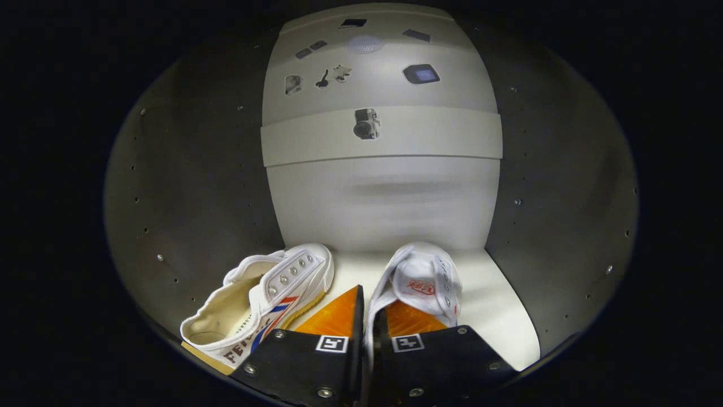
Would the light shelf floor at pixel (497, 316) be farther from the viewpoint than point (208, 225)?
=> Nope
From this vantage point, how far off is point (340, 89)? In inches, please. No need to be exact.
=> 7 inches
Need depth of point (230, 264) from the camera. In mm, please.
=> 168 millimeters
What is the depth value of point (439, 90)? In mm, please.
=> 170 millimeters
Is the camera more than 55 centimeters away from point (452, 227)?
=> Nope
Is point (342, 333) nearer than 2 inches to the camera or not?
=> Nope
